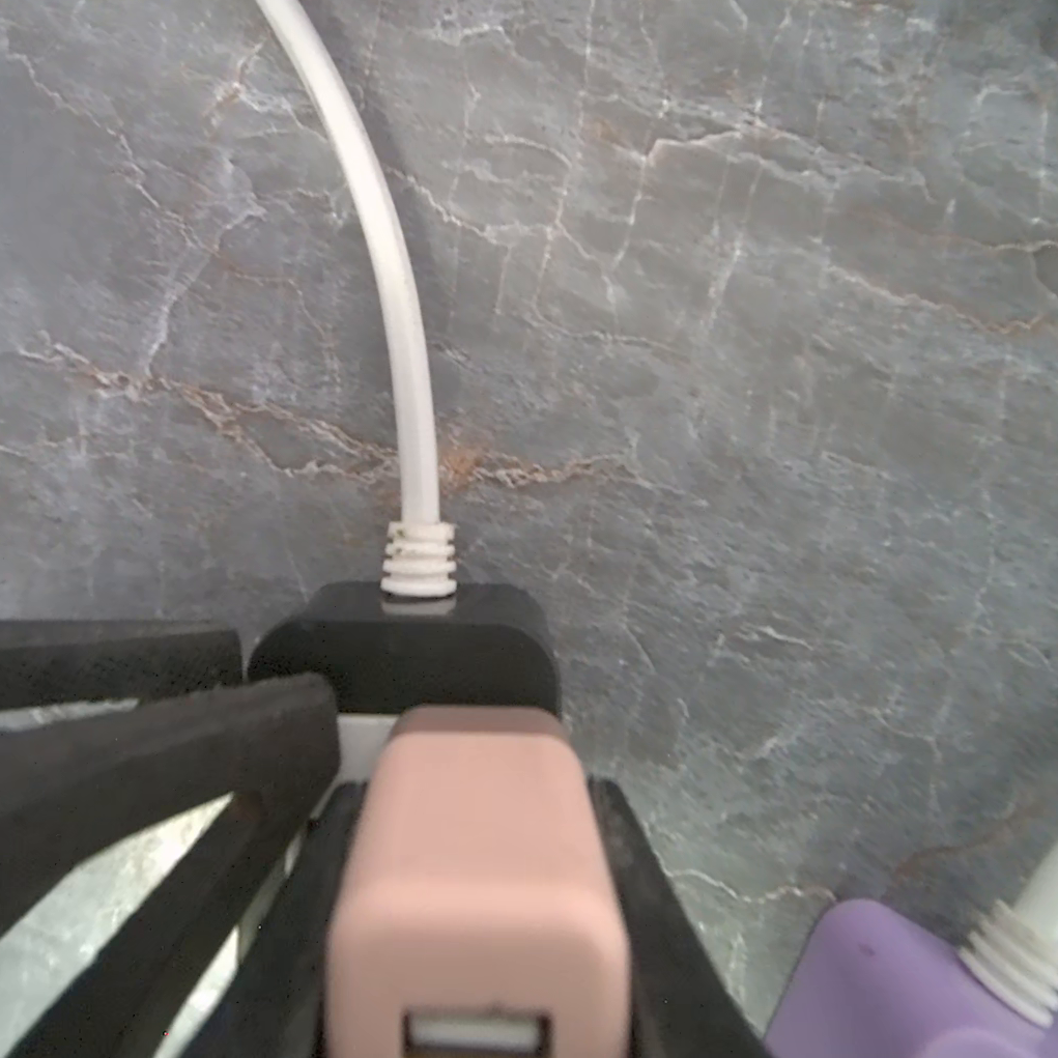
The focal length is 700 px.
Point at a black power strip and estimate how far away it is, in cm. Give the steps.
Position in the image: (400, 652)
Edge pixels: (255, 649), (547, 649)
Size in pixels = 547 − 255 = 292 px
Real size ≈ 4.5 cm
Depth = focal length × real size ÷ size in pixels = 700 × 4.5 ÷ 292 = 10.8 cm
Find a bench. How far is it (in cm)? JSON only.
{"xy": [864, 473], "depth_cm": 13.7}
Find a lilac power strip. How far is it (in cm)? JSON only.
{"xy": [895, 991], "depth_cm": 10.9}
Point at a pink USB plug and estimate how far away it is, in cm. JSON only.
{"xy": [476, 861], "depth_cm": 6.4}
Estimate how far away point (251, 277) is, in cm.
14.4
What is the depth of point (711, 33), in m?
0.14
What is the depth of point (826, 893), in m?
0.13
